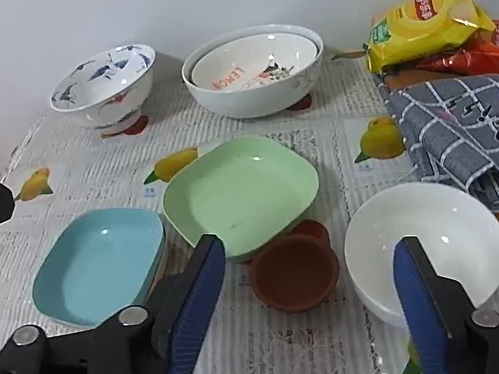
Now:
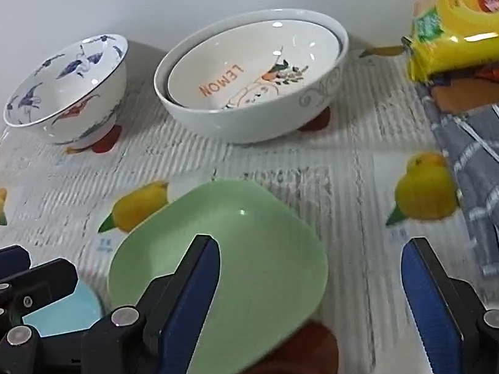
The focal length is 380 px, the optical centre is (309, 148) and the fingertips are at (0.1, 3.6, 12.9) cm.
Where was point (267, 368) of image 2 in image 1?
[284, 238]
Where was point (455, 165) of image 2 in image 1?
[399, 120]
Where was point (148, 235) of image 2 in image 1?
[187, 179]
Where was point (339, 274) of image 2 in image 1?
[325, 191]
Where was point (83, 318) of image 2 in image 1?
[141, 236]
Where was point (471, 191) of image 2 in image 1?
[410, 133]
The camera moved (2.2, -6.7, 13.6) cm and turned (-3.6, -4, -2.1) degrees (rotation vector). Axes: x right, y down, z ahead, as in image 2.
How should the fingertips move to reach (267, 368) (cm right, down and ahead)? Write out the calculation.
In image 1: (284, 238)
Lens distortion: too large to triangulate
Depth ≈ 18.6 cm
Right of the camera ≈ -2.4 cm
Down from the camera ≈ 12.4 cm
Offset = (right, down, depth) - fingertips = (-2.4, 12.4, 18.6) - (0.1, 3.6, 12.9) = (-2.5, 8.8, 5.7) cm
Would closing now pinch that exact spot? no
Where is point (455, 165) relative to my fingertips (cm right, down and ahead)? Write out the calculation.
In image 1: (399, 120)
Lens distortion: small
Corrected for the turn = (399, 120) rotated by (3.6, 4, 2.1) degrees = (430, 99)
Parallax in y = 99 - 165 = -66 px
Pixels from centre = 99 - 148 = -49 px
Depth = (focal length · move down - pixels from centre · move ahead) / parallax = (380 · (-6.7) - (-49) · 13.6) / (-66) = (-2546 - (-666.4)) / (-66) = -1879.6 / (-66) = 28.5 cm
Right of the camera ≈ 11.5 cm
Down from the camera ≈ 1.4 cm
Offset = (right, down, depth) - fingertips = (11.5, 1.4, 28.5) - (0.1, 3.6, 12.9) = (11.4, -2.2, 15.6) cm
Would closing now pinch that exact spot? no
